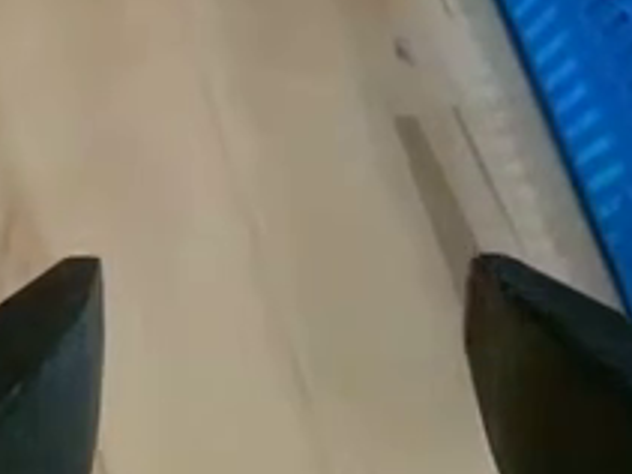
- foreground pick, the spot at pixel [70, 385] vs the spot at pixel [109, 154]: The spot at pixel [70, 385]
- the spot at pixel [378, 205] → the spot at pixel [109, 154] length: 0.065 metres
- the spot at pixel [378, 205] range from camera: 0.234 metres
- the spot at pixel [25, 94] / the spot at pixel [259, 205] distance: 0.058 metres
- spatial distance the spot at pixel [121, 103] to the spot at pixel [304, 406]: 0.078 metres
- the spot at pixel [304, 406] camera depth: 0.212 metres
